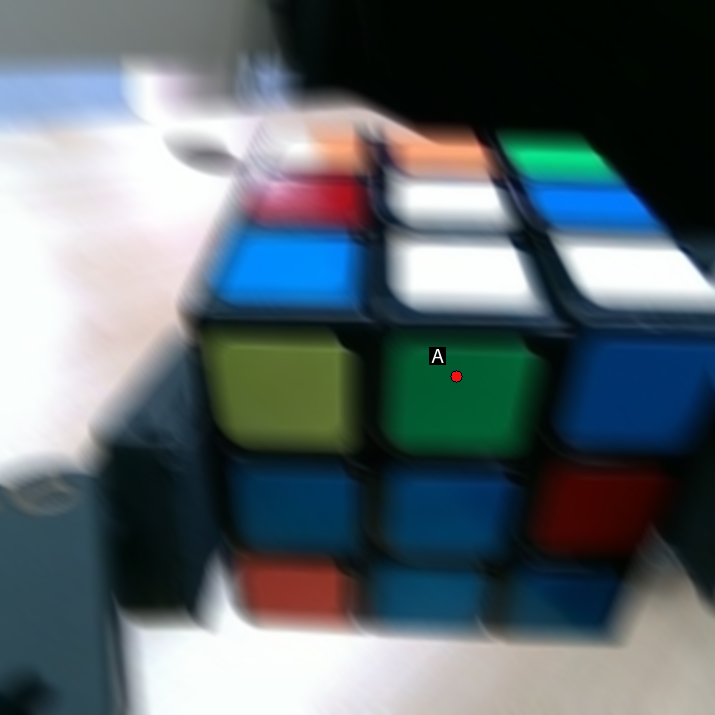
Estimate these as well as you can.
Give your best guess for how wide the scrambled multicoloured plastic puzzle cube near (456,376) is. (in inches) 2.3 inches.
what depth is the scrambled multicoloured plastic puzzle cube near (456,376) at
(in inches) 2.9 inches.
